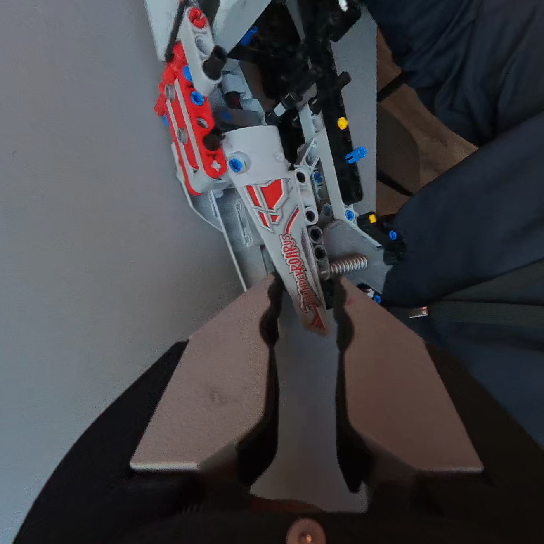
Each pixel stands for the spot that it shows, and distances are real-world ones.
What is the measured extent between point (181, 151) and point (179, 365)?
9.4cm

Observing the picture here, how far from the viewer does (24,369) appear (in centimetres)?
12.1

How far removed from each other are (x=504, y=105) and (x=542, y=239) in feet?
0.519

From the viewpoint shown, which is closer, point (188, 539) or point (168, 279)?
point (188, 539)

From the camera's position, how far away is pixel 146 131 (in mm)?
170

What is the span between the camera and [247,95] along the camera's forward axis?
158 millimetres

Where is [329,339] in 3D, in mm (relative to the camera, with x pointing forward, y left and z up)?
(199, -37, -43)

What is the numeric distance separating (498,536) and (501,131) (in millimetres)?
384

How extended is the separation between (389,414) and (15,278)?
0.432 ft

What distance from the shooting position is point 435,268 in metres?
0.282

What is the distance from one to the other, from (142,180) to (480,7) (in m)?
0.355

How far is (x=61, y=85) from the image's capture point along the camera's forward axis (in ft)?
0.508

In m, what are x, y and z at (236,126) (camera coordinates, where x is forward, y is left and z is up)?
(0.153, 0.013, 0.060)

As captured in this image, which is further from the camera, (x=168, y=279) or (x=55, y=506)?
(x=168, y=279)

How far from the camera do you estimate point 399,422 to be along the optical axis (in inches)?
2.59

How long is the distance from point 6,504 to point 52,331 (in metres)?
0.056

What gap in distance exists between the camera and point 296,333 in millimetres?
186

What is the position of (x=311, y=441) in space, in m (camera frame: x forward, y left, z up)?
(0.173, -0.023, -0.094)

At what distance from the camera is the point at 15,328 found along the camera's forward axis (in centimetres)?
12.3

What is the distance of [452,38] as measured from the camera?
12.91 inches
